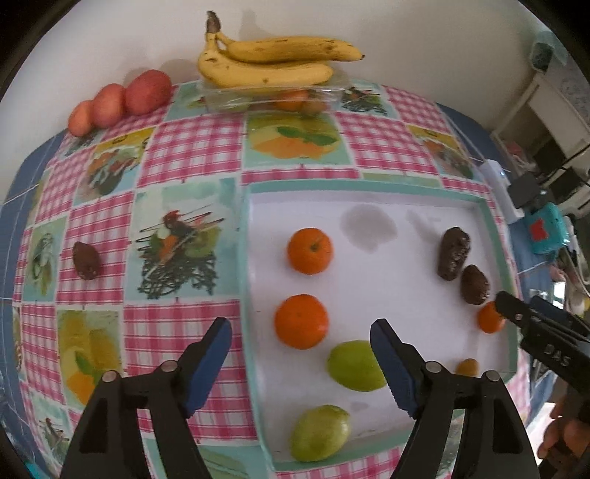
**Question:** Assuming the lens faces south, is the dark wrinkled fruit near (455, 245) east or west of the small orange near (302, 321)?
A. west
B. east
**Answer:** A

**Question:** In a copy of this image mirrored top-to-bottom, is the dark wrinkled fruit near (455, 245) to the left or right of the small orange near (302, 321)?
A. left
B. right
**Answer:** B

